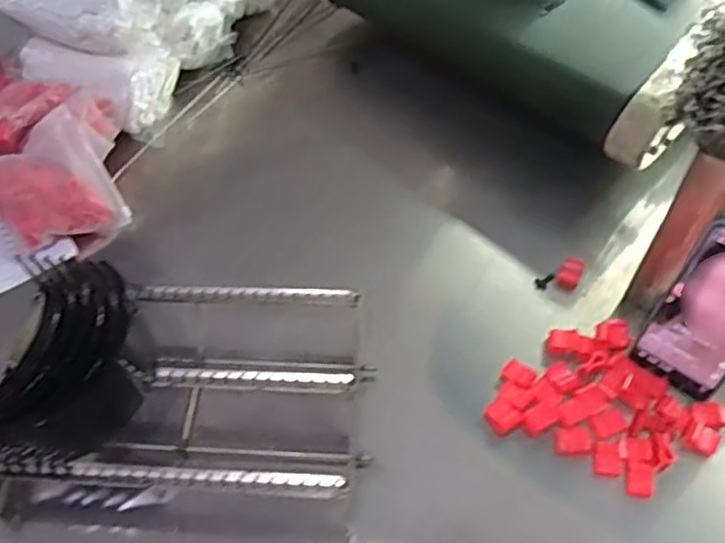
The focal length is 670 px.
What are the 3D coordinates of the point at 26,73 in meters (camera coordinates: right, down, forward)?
(-0.427, -0.252, 0.837)

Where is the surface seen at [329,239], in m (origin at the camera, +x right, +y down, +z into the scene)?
(-0.038, -0.036, 0.766)

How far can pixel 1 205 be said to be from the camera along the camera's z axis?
70.8cm

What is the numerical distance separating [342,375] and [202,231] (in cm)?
29.7

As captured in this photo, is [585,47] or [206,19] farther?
[206,19]

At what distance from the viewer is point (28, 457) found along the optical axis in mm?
511

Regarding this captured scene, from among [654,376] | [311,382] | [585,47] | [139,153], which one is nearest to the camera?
[311,382]

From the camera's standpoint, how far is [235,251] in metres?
0.74

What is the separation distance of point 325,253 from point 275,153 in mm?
155

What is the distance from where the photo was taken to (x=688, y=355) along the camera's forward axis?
596 mm

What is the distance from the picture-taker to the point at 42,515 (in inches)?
24.37

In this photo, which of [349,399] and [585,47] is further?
[585,47]

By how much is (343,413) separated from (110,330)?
0.748 feet

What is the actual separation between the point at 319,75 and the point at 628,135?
414 mm

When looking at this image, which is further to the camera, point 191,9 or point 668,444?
point 191,9

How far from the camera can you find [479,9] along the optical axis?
2.572 feet

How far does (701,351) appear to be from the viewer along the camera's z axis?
588 millimetres

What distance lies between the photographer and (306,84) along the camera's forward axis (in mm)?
892

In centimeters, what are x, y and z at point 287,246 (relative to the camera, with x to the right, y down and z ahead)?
(-8.3, -2.7, 74.4)

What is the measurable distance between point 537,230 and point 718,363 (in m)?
0.27

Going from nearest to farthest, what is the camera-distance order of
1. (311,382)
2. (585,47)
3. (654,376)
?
(311,382), (654,376), (585,47)

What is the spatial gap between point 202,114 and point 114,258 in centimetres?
22.8

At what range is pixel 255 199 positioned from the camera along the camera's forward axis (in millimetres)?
792
